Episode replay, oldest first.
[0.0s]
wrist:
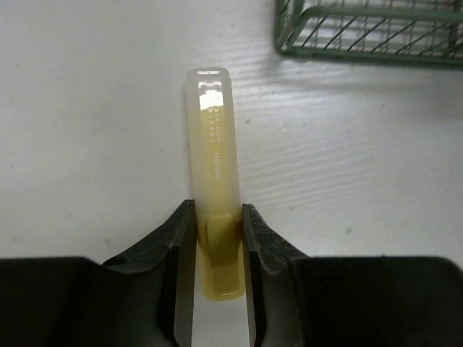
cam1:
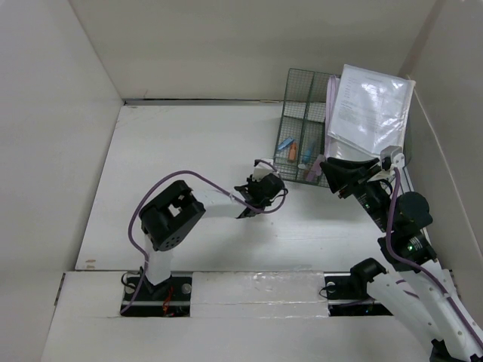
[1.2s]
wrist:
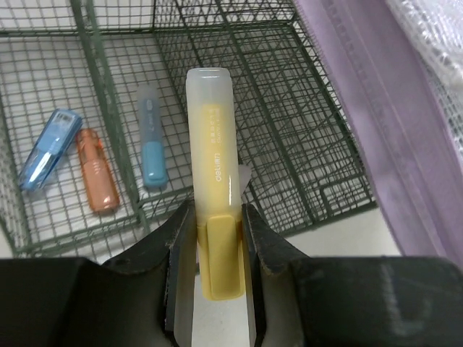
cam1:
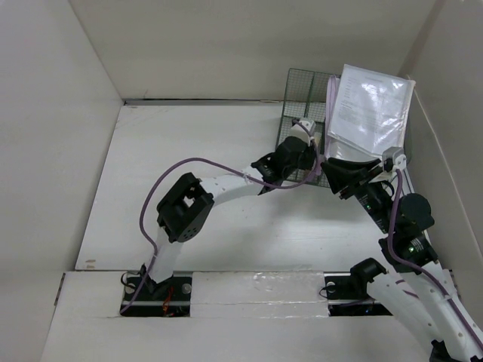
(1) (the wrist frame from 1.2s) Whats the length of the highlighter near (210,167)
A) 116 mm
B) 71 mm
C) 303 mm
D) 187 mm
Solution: A
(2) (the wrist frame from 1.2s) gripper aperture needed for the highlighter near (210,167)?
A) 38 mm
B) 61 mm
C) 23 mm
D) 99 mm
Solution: C
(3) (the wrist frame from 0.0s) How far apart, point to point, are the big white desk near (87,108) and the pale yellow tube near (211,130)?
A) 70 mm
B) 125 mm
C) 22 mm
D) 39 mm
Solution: A
